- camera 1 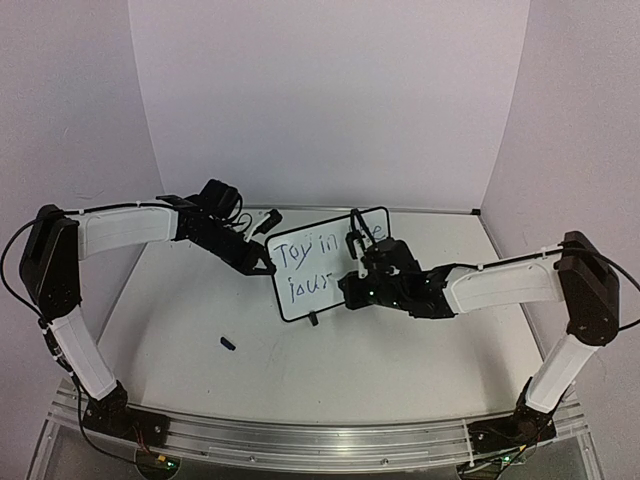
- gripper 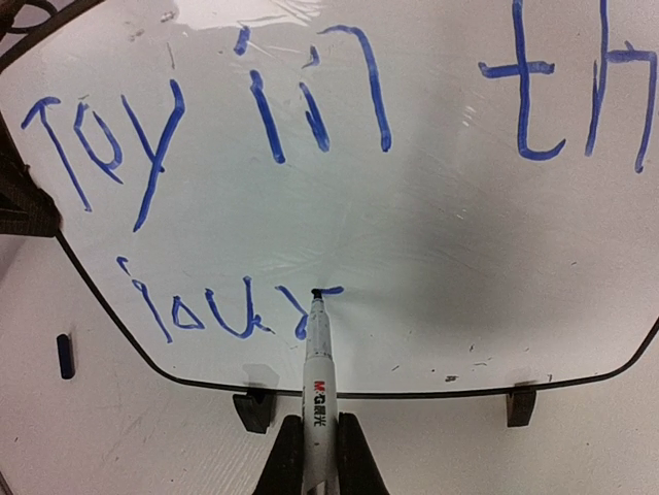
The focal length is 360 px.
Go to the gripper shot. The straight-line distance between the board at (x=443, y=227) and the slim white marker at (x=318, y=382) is 6.6 cm.
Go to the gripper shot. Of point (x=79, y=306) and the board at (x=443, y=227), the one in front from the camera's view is the board at (x=443, y=227).
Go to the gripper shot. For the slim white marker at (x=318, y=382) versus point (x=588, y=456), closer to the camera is the slim white marker at (x=318, y=382).
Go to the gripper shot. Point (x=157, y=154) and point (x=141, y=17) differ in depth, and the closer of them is point (x=141, y=17).
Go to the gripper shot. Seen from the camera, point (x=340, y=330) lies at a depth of 15.9 cm.
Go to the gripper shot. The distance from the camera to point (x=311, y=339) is 12.0 cm.
